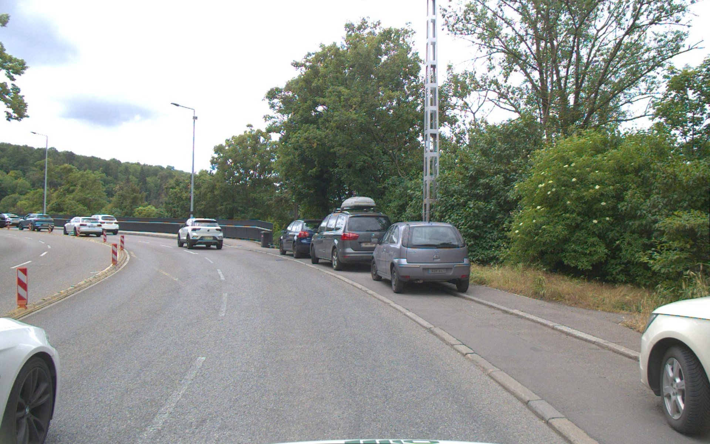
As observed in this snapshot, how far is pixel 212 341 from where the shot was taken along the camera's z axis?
7751mm

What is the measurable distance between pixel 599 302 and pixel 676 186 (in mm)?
2707

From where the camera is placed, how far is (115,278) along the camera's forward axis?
51.3 ft

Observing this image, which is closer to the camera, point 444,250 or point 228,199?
point 444,250

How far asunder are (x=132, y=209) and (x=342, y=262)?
54.2 metres

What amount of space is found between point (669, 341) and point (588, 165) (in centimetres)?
861

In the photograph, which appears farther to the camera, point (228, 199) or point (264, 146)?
point (228, 199)

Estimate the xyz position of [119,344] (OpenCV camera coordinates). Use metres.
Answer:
(-3.05, 1.52, 7.55)

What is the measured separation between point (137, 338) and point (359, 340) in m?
3.01

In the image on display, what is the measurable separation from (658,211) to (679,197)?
0.44 meters

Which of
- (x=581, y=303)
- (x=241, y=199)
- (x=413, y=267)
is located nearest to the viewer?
(x=581, y=303)

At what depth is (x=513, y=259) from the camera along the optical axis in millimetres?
14271

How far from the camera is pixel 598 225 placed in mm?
12149

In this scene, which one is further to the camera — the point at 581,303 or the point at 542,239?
the point at 542,239

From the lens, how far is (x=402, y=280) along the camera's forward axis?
40.2 feet

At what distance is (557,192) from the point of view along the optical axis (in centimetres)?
1250

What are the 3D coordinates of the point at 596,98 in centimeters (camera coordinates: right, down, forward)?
(864, -418, 2189)

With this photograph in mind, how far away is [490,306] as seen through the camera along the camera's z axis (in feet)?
35.1

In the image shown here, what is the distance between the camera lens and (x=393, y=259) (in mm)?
12737

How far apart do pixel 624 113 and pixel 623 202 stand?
1343 cm

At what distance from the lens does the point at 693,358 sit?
163 inches

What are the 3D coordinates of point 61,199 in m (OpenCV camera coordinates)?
(-39.66, -2.34, 78.99)

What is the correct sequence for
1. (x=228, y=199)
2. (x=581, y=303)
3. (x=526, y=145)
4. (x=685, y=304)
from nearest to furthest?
(x=685, y=304)
(x=581, y=303)
(x=526, y=145)
(x=228, y=199)
